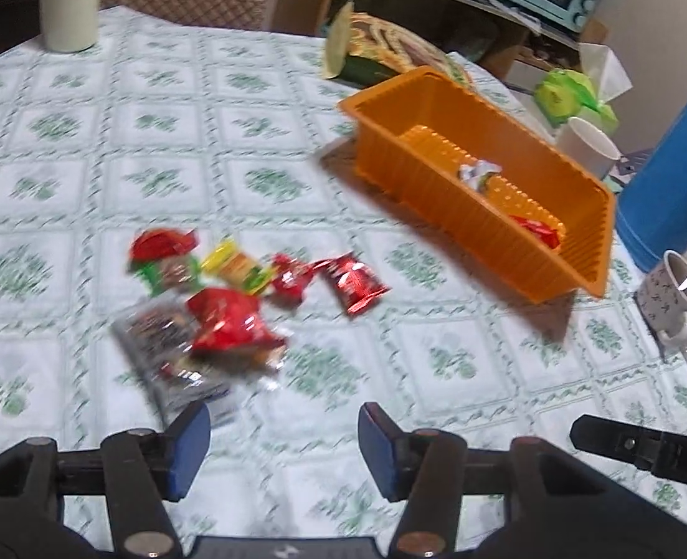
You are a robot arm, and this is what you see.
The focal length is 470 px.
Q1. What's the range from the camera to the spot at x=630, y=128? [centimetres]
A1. 114.9 cm.

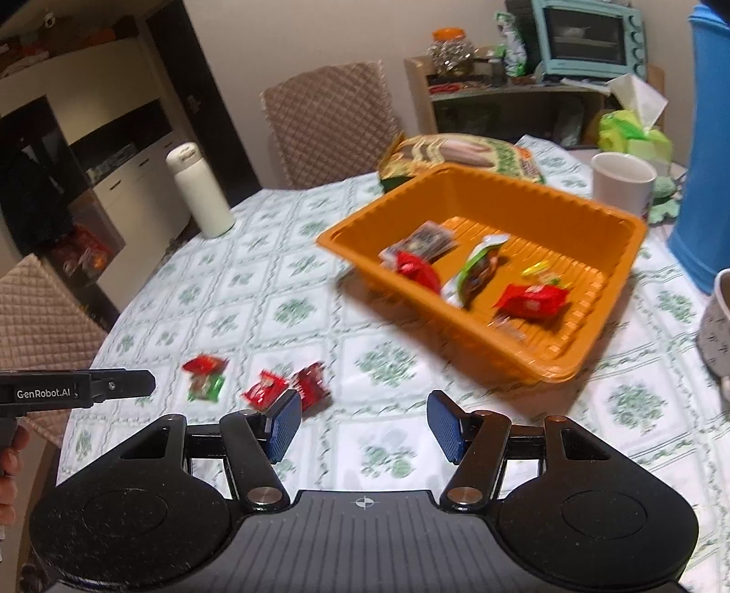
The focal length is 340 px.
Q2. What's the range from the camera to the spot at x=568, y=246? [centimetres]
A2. 31.1 cm.

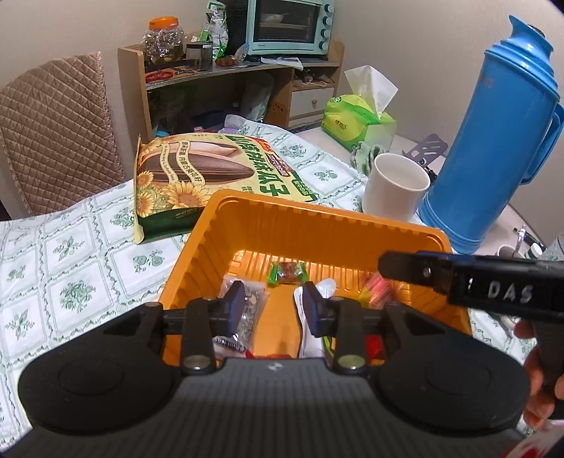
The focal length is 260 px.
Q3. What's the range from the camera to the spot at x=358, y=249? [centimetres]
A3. 28.4 cm.

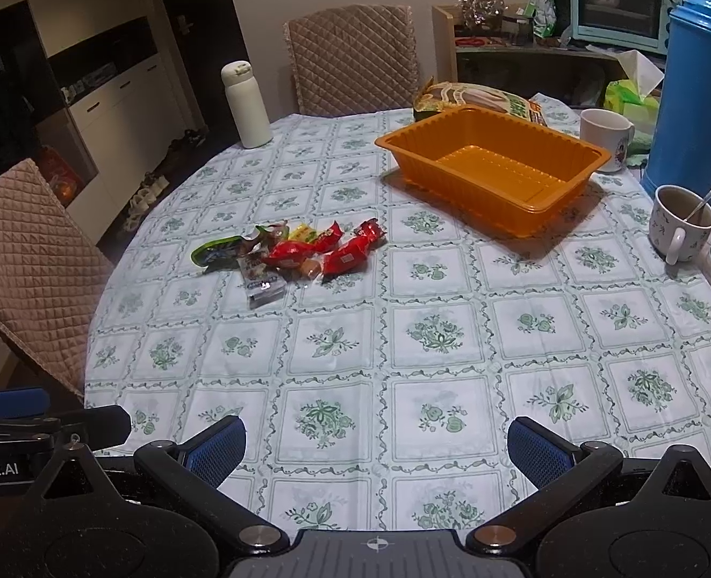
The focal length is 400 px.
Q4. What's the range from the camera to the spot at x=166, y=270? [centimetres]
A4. 54.3 cm.

